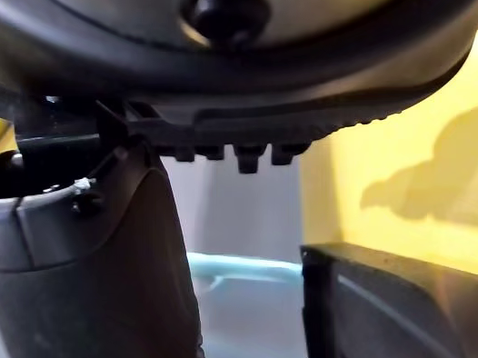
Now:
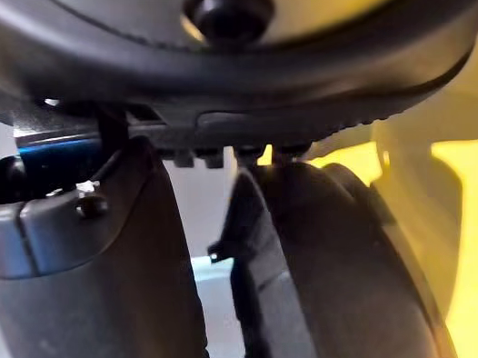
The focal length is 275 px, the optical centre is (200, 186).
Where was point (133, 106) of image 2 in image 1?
on the gripper
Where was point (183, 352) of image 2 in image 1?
on the gripper
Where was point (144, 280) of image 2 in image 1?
on the gripper
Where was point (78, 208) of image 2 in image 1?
on the gripper
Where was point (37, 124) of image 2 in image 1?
moved
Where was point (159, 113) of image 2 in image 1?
on the gripper
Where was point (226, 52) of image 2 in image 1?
on the gripper
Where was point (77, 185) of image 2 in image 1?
on the gripper
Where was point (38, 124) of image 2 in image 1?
moved
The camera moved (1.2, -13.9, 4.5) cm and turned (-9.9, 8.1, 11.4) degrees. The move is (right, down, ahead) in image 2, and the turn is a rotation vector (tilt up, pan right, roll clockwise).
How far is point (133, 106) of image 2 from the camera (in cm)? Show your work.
In image 1: it moves with the camera, so can't triangulate
Depth ≈ 6.3 cm
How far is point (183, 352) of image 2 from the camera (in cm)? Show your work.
In image 1: it moves with the camera, so can't triangulate
Depth ≈ 7.5 cm
